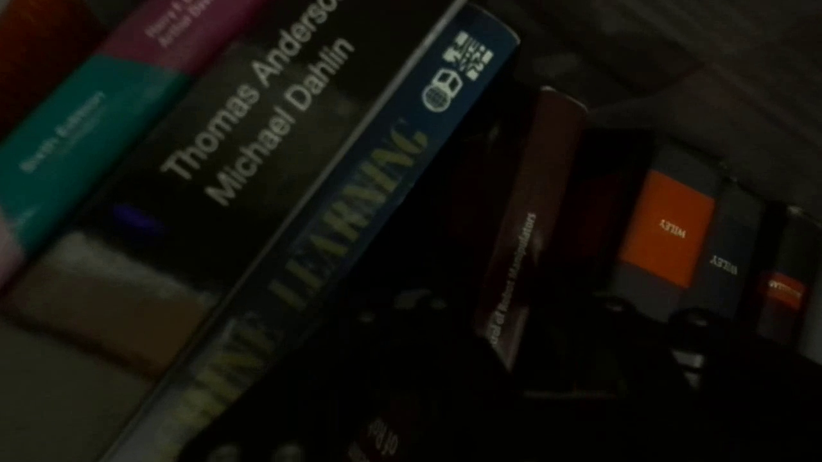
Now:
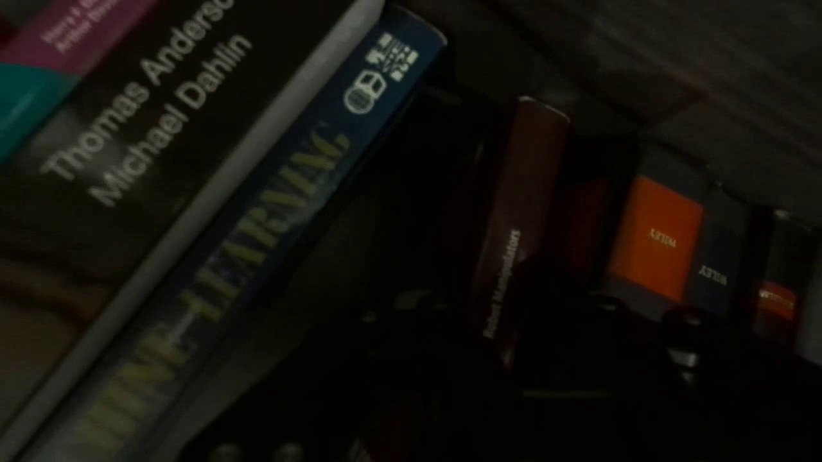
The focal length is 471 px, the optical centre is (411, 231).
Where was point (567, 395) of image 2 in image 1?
on the gripper
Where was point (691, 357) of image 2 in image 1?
on the gripper
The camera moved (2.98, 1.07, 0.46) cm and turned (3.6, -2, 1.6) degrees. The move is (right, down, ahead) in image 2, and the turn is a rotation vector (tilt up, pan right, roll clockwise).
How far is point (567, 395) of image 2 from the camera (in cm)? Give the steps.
Same point in image 1: it moves with the camera, so can't triangulate
Depth by eye ≈ 9.6 cm
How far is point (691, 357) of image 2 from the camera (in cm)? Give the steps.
Same point in image 1: it moves with the camera, so can't triangulate
Depth by eye ≈ 11.5 cm
